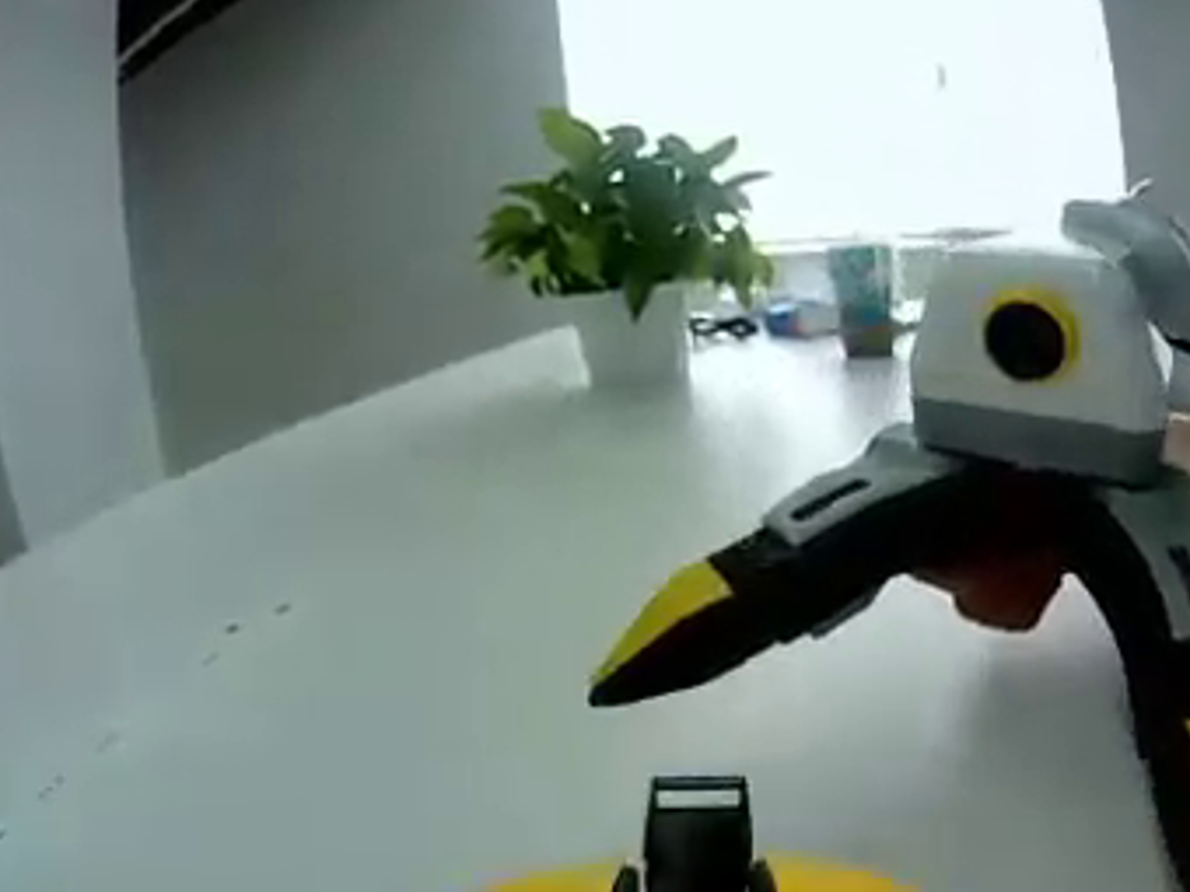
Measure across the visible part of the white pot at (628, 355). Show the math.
Real size ≈ 13.2 cm
Edge pixels: (582, 344), (687, 335)
Size in the image = sqrt((687 - 582)^2 + (344 - 335)^2) = 105 px
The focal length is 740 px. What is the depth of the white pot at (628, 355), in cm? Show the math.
Distance = focal length * real size / size in the image = 740 * 13.2 / 105 = 93.0 cm
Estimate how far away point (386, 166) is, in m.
2.35
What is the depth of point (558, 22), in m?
2.05
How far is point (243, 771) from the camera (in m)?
0.26
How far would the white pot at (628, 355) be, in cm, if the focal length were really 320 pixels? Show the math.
Distance = focal length * real size / size in the image = 320 * 13.2 / 105 = 40.2 cm
